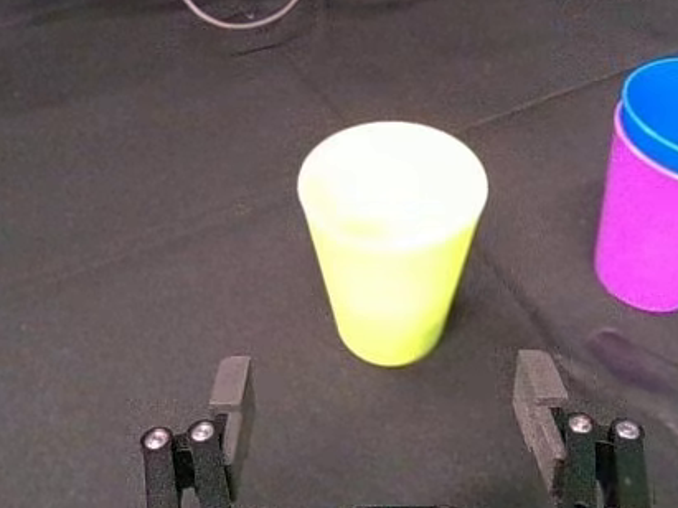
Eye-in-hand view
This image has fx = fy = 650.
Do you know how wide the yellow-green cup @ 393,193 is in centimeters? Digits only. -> 5.6
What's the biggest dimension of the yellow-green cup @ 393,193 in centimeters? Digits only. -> 8.9
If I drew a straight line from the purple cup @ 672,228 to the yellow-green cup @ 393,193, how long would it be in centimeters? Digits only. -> 10.2
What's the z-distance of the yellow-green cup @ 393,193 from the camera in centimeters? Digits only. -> 25.1
